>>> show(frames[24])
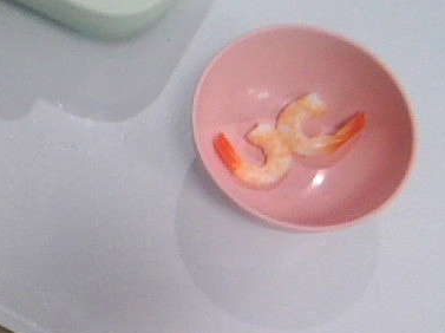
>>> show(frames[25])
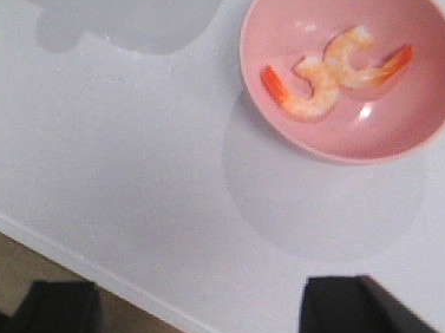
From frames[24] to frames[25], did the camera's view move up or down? Down
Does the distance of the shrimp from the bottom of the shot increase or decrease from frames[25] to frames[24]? Decrease
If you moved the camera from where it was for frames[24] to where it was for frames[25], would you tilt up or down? Down
